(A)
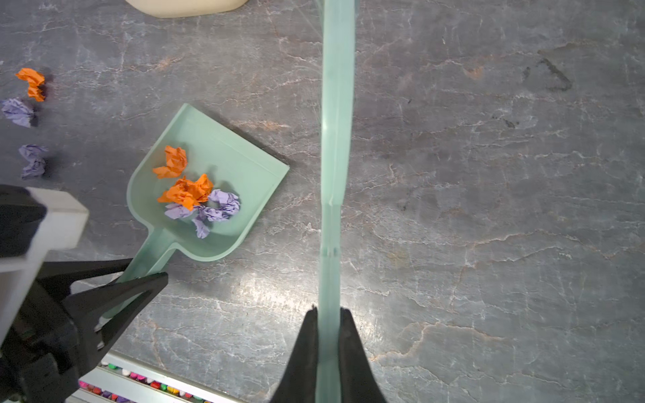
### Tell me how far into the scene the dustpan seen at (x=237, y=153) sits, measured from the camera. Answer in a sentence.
From the viewpoint of this photo, the dustpan seen at (x=237, y=153) is 0.273 meters away.

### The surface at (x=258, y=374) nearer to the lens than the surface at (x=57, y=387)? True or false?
false

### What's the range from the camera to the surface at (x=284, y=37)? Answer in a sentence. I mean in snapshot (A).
Measured from the camera, the surface at (x=284, y=37) is 0.280 meters away.

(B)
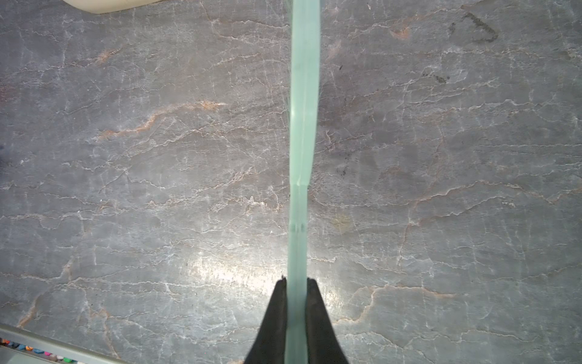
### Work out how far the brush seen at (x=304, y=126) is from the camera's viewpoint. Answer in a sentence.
The depth at the brush seen at (x=304, y=126) is 0.077 meters.

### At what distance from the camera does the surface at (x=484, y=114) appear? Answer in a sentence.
The estimated depth of the surface at (x=484, y=114) from the camera is 0.217 meters.

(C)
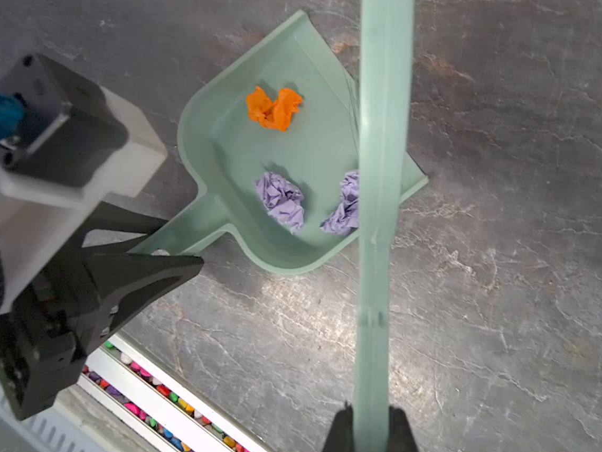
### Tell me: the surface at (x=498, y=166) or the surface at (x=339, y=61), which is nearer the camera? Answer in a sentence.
Of the two, the surface at (x=498, y=166) and the surface at (x=339, y=61), the one nearest the camera is the surface at (x=498, y=166).

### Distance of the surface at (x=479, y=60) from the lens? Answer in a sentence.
The camera is separated from the surface at (x=479, y=60) by 0.224 meters.

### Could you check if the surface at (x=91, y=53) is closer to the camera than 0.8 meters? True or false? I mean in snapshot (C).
true

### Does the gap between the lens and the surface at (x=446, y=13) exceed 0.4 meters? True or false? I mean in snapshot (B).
false

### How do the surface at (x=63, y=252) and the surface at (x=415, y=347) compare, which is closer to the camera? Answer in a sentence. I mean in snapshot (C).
Comparing how far the surface at (x=63, y=252) and the surface at (x=415, y=347) are from the camera, the nearer is the surface at (x=63, y=252).

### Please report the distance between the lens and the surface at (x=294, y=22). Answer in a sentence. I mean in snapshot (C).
The surface at (x=294, y=22) is at a depth of 0.262 meters.

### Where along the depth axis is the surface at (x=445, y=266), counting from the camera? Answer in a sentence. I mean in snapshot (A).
The picture puts the surface at (x=445, y=266) at a depth of 0.244 meters.

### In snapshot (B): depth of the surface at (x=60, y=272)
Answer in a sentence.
The surface at (x=60, y=272) sits 0.257 meters from the camera.

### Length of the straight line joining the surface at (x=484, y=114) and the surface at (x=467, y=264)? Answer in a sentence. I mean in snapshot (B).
The surface at (x=484, y=114) and the surface at (x=467, y=264) sit about 0.148 meters from each other.

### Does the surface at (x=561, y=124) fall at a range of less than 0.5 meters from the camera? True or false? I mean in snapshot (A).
true

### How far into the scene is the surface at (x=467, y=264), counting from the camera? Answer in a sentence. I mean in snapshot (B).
The surface at (x=467, y=264) has a depth from the camera of 0.208 meters.

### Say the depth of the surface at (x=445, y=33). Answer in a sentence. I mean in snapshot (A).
Relative to the camera, the surface at (x=445, y=33) sits at a depth of 0.260 meters.

